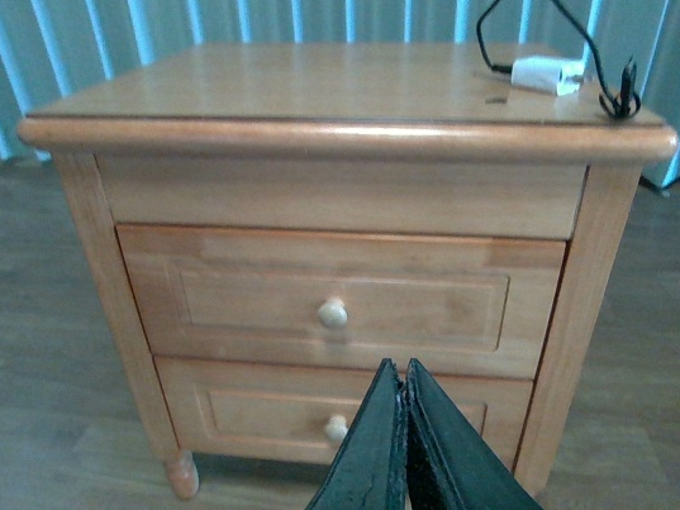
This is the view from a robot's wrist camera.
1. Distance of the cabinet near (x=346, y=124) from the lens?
35.2 cm
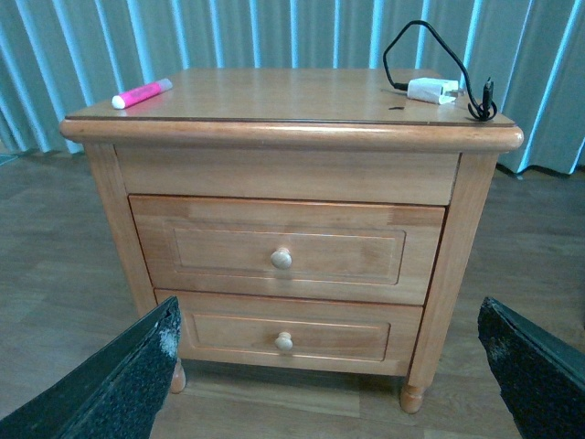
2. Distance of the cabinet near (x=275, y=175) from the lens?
39.8 cm
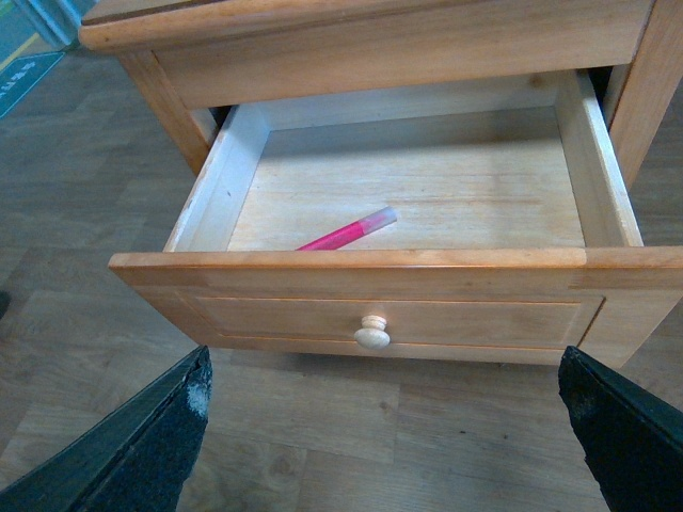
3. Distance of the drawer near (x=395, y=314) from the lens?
29.7 cm
